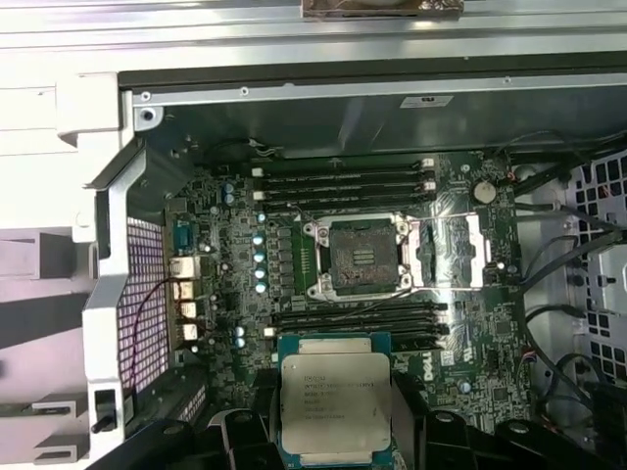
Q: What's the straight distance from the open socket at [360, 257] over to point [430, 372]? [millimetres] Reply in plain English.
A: ~120 mm
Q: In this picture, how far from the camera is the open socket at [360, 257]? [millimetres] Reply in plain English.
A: Roughly 344 mm.
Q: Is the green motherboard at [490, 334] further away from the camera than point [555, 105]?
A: Yes
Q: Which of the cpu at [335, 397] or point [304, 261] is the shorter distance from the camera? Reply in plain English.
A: The cpu at [335, 397] is the nearer one.
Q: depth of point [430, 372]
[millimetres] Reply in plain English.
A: 343 mm, roughly.
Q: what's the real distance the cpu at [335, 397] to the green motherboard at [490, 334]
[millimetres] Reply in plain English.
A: Looks like 248 mm.
